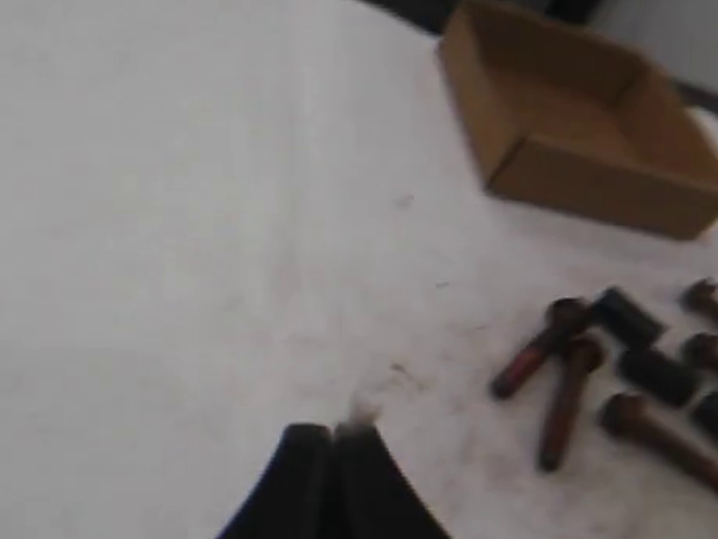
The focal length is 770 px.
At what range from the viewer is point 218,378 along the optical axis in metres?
0.274

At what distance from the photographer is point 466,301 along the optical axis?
363 millimetres

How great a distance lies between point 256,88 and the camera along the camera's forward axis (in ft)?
1.350

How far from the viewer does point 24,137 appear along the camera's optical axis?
31.5cm

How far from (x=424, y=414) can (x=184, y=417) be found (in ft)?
0.316

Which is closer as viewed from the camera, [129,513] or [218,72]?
[129,513]

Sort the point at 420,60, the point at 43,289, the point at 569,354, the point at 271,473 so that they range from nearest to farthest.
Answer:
the point at 271,473
the point at 43,289
the point at 569,354
the point at 420,60

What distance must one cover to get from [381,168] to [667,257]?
0.607 feet

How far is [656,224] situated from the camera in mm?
472

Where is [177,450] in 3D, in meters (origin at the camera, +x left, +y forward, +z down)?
(0.059, 0.248, 0.059)

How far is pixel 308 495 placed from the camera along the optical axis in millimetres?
93

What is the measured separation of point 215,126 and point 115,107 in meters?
0.048

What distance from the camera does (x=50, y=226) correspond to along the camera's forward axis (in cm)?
28.9

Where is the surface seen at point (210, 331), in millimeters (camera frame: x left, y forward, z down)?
(56, 287, 23)

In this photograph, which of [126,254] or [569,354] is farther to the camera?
[569,354]

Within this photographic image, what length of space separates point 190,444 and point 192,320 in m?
0.052

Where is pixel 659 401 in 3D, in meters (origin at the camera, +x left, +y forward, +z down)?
(-0.139, 0.372, 0.062)

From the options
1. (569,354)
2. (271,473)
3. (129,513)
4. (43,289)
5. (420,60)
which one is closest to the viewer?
(271,473)

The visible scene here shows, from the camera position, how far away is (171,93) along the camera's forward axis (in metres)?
0.378

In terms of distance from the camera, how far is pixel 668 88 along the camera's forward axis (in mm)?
547

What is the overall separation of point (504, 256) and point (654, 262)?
0.112 m

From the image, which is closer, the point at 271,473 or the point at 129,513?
the point at 271,473

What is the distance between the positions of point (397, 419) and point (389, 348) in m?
0.034
